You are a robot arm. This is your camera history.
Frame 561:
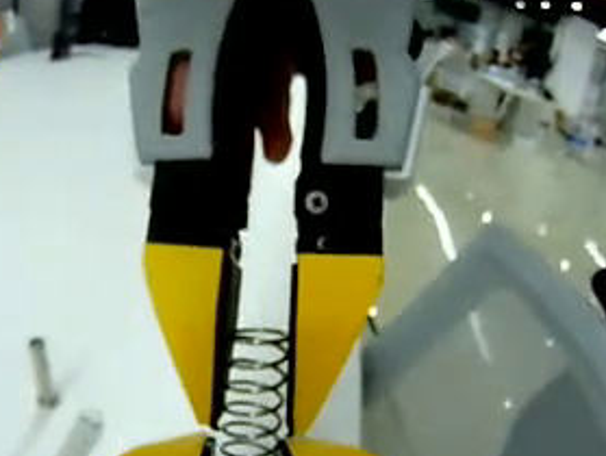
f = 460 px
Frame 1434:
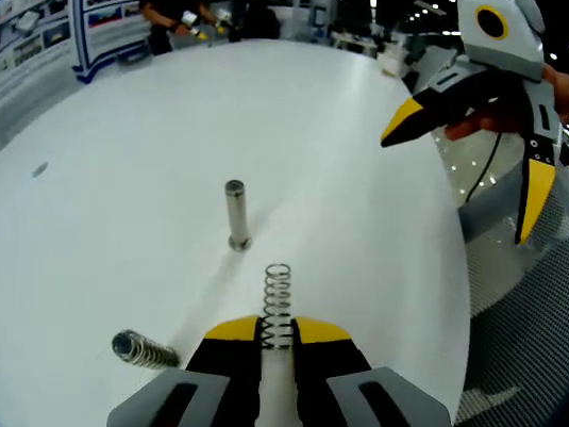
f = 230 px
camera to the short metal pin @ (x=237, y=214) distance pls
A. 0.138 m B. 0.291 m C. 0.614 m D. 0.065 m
A. 0.138 m
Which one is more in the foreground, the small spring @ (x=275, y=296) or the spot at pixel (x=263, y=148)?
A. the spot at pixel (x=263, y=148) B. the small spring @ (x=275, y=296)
B. the small spring @ (x=275, y=296)
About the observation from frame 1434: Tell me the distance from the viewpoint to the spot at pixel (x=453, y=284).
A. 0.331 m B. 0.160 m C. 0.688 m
B. 0.160 m
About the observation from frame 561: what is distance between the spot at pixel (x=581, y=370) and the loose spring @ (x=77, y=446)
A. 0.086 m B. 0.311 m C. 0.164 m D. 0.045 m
B. 0.311 m
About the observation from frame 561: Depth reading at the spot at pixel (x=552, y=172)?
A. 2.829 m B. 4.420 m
B. 4.420 m
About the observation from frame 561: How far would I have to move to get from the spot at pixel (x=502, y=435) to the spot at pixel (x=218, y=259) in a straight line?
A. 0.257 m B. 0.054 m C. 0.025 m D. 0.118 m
A. 0.257 m
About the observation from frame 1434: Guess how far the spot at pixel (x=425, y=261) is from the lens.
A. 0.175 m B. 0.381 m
A. 0.175 m
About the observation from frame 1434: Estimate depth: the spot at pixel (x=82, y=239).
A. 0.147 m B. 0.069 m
A. 0.147 m
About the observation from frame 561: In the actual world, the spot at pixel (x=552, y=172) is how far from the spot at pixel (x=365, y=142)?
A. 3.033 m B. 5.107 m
B. 5.107 m
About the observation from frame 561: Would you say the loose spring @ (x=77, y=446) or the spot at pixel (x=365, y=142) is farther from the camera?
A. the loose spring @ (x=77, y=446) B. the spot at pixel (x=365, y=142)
A. the loose spring @ (x=77, y=446)
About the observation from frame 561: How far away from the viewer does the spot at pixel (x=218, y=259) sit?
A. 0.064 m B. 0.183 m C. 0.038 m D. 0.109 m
D. 0.109 m
